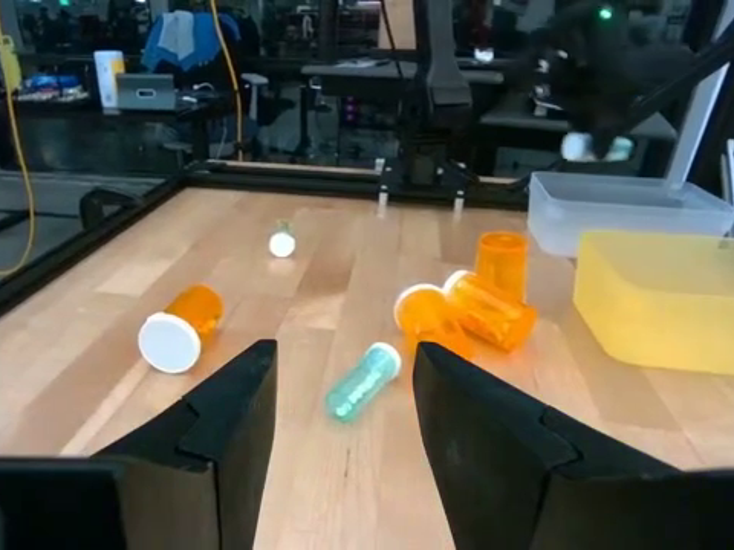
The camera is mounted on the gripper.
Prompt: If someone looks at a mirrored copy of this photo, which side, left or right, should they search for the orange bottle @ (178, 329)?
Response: right

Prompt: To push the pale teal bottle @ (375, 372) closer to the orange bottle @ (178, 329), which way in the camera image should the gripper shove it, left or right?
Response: left

